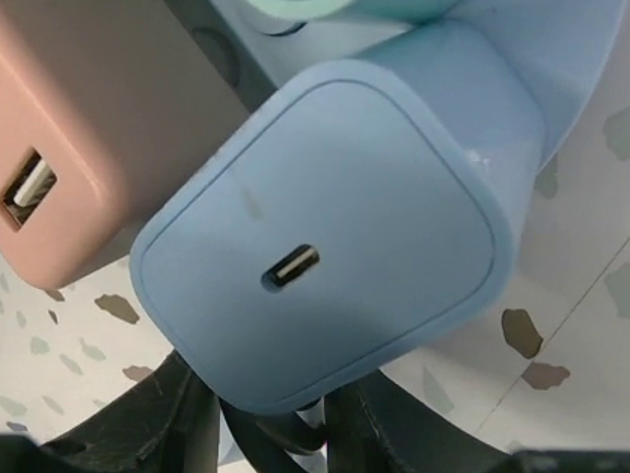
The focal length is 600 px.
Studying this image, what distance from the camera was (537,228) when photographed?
129 mm

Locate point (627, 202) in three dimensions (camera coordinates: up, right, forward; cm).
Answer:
(0.7, 6.1, 11.9)

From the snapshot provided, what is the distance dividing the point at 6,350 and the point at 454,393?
19.4 centimetres

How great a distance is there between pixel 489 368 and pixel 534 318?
0.019 meters

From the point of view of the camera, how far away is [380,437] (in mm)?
78

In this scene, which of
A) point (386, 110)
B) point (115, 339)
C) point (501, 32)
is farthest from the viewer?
point (115, 339)

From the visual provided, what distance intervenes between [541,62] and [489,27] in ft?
0.038

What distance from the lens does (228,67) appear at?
0.129m

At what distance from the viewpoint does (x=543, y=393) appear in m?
0.146

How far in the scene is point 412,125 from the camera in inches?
2.47

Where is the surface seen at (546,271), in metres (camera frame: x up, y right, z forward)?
(-0.008, 0.051, 0.132)

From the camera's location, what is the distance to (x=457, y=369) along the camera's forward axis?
0.154 meters

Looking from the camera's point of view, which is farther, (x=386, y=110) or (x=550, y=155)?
(x=550, y=155)

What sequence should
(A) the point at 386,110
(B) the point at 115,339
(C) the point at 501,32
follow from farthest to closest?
(B) the point at 115,339
(C) the point at 501,32
(A) the point at 386,110

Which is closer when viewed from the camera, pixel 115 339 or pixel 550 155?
pixel 550 155

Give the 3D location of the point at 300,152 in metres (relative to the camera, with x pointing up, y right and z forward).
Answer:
(0.009, -0.002, 0.067)

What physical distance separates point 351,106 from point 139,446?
0.048 metres

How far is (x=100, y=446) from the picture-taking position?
70 mm

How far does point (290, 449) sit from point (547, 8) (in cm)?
9.8

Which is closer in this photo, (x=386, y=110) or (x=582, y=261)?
(x=386, y=110)

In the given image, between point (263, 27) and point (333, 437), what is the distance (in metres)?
0.088

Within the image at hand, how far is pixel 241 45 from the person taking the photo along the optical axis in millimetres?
133

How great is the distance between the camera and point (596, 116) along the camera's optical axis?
0.378 feet
